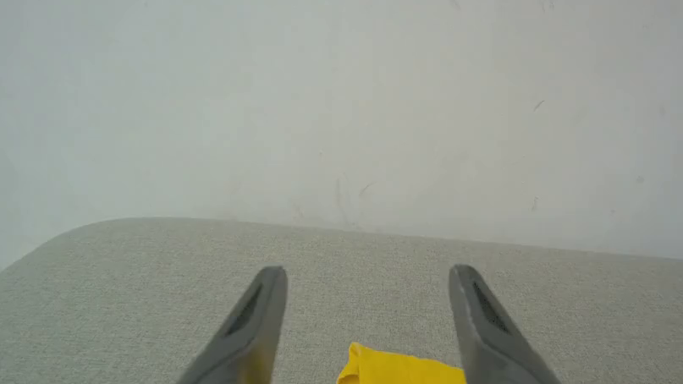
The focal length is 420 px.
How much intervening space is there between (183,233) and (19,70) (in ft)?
1.163

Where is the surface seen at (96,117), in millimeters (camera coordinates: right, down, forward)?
(-332, -99, 598)

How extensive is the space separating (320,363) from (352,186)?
343mm

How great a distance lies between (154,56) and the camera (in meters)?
0.547

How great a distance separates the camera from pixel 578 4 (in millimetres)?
437

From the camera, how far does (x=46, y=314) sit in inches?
12.74

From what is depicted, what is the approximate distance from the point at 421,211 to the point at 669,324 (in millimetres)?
333

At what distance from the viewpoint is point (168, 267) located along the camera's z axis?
1.247 feet

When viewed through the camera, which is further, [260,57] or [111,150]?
[111,150]

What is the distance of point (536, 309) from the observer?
0.308m

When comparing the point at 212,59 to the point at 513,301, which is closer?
the point at 513,301

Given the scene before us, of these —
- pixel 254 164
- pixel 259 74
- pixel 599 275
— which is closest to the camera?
pixel 599 275

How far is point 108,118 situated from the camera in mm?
596

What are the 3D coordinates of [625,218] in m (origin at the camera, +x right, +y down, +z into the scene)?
(0.389, 0.036, 0.534)

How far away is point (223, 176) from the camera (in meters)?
0.609

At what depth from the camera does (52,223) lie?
0.694 metres

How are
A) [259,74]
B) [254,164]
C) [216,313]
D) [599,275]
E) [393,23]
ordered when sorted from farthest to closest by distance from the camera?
[254,164] > [259,74] > [393,23] > [599,275] > [216,313]

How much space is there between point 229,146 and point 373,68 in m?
0.224

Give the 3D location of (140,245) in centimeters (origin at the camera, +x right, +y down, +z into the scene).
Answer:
(-19.7, 5.4, 42.3)

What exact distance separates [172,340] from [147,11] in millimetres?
409

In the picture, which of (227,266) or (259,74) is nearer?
(227,266)

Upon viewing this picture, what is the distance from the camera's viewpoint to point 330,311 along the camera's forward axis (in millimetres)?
311

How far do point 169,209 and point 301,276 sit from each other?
36.7cm
